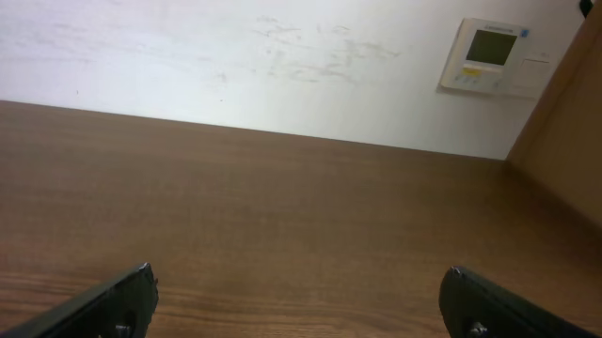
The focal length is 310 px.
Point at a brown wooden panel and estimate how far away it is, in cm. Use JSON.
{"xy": [564, 141], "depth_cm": 58.7}
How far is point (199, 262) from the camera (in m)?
0.309
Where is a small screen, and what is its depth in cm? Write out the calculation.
Location: (489, 56)
Endpoints: (488, 63), (494, 32)
Size in the image = sqrt((494 - 488)**2 + (63 - 32)**2) = 32 px
True size ~ 5.7 cm
Depth = focal length * true size / size in the image = 310 * 5.7 / 32 = 55.2 cm
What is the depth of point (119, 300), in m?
0.076
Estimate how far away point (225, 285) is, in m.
0.290
